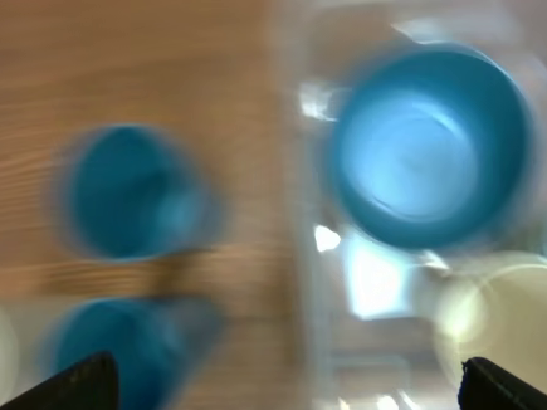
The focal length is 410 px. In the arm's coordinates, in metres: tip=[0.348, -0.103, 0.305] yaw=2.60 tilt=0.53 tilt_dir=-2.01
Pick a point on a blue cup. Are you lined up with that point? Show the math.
Blue cup: pixel (430, 152)
Spot straight below the gripper: (310, 285)
Gap right in the image: about 0.112 m
Gap up in the image: about 0.127 m
Image right, in the arm's axes = (cos(yaw), sin(yaw)) = (cos(2.60), sin(2.60)) = (-0.857, 0.516)
Image up, in the arm's axes = (-sin(yaw), cos(yaw)) = (-0.516, -0.857)
Move = gap right * image right + gap up * image up = 0.112 * (-0.857, 0.516) + 0.127 * (-0.516, -0.857) = (-0.162, -0.051) m
Goal = tip + move = (0.348, -0.103) + (-0.162, -0.051) = (0.186, -0.154) m
Distance to move = sqrt((-0.162)^2 + (-0.051)^2) = 0.170 m
Lined up (within 0.02 m)? 0.170 >= 0.02, so no
